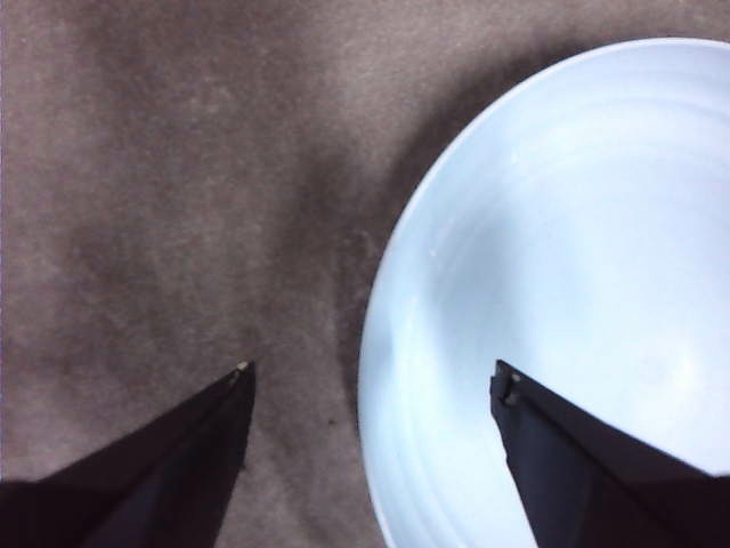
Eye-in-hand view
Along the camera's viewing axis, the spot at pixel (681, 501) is 6cm out.
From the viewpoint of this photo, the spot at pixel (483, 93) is 18cm away.
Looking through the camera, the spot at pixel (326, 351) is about 17cm away.
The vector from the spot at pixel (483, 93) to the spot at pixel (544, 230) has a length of 5cm.
